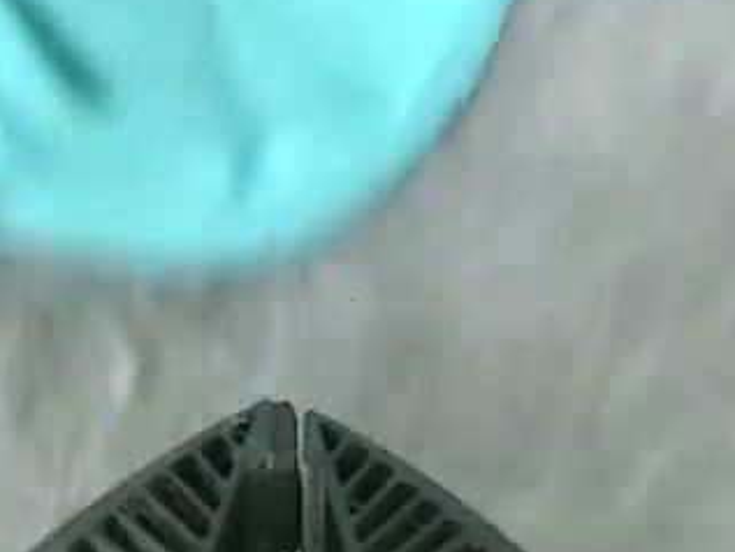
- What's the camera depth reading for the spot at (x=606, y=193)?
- The depth is 197 mm.
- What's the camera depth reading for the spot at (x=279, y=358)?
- The depth is 180 mm.
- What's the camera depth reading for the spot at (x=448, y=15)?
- The depth is 196 mm.
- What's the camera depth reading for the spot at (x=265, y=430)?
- The depth is 127 mm.
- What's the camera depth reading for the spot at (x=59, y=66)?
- The depth is 160 mm.
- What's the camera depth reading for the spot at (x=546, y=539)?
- The depth is 180 mm.
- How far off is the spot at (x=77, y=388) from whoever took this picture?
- About 173 mm from the camera.
